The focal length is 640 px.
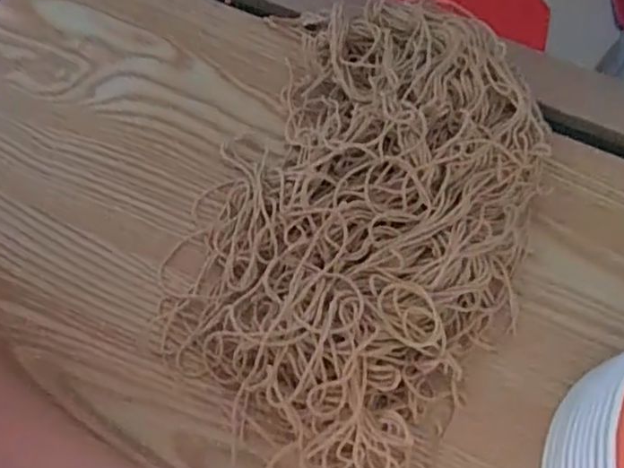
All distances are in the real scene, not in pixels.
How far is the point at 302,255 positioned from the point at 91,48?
0.222 metres

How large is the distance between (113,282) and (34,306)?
0.044 m

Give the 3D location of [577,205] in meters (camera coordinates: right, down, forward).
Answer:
(0.165, -0.018, 0.402)

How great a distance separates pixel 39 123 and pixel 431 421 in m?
0.298

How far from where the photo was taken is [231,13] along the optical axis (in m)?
0.459

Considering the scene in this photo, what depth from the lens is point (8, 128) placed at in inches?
15.93

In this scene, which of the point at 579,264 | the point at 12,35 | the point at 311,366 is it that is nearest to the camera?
the point at 311,366

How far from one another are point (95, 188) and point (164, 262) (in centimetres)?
6.7

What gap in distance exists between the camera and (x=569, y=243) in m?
0.393

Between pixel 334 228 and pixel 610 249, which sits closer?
pixel 334 228

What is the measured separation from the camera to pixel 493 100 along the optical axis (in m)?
0.376

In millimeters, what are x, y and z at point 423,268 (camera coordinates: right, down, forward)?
(59, 18, 342)

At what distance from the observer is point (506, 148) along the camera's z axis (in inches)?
14.32

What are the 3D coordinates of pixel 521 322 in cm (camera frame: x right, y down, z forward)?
(11.9, 5.0, 36.9)

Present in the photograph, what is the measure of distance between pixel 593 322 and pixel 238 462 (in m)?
0.214

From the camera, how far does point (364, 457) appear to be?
1.030 ft

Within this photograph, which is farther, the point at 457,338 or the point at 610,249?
the point at 610,249

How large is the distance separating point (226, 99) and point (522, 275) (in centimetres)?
21.8

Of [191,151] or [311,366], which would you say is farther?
[191,151]

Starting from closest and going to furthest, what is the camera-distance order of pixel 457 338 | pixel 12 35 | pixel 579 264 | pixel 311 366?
pixel 311 366, pixel 457 338, pixel 579 264, pixel 12 35

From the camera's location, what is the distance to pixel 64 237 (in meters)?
0.374

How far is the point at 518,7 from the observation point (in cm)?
84.4

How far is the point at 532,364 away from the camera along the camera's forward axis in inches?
14.16
